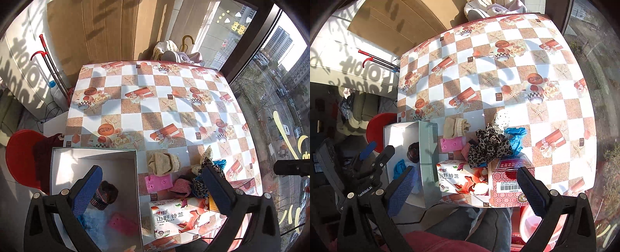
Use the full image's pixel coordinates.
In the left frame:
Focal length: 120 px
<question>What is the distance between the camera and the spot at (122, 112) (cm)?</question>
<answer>37.9 cm</answer>
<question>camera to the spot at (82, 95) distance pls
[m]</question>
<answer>0.381 m</answer>
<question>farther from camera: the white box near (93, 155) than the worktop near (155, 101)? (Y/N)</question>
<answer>N</answer>
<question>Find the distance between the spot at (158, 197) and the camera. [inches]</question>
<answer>11.7 in</answer>
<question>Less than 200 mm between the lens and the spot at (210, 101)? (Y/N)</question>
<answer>N</answer>
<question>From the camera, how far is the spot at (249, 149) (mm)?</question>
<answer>411 mm</answer>
